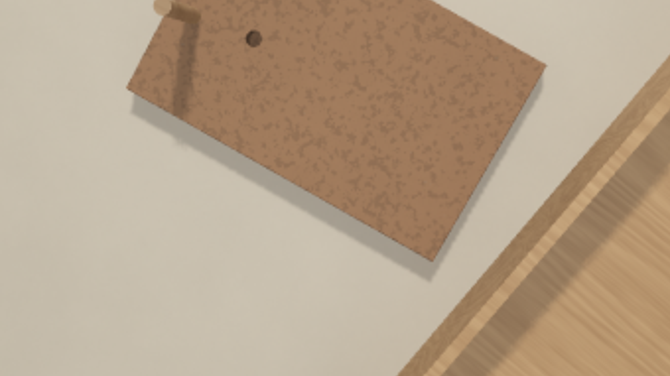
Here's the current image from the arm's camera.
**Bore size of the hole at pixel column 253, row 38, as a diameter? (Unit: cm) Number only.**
0.6

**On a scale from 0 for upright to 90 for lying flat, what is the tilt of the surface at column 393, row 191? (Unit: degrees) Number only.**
90

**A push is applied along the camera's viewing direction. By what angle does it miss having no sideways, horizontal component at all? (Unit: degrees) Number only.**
8

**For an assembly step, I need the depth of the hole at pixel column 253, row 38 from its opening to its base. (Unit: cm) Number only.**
0.8

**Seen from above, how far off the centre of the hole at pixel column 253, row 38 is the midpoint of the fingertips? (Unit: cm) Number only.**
9.0

